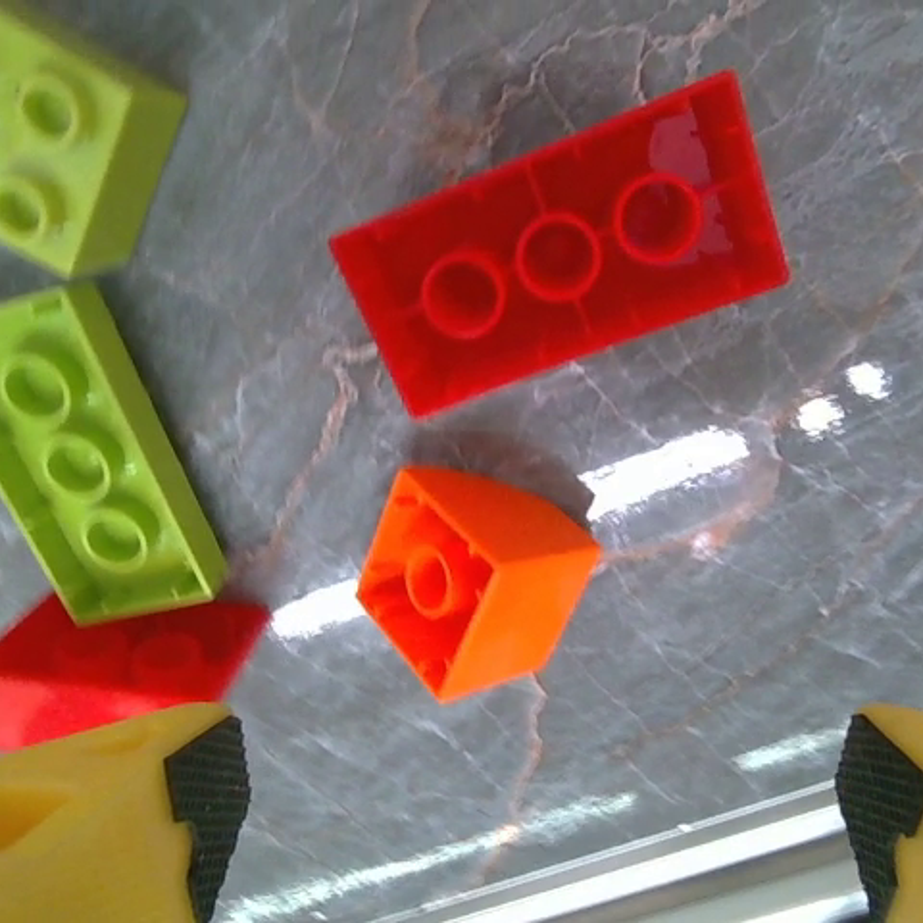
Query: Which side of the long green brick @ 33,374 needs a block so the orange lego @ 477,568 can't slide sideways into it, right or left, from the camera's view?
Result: right
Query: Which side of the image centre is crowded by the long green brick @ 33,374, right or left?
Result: left
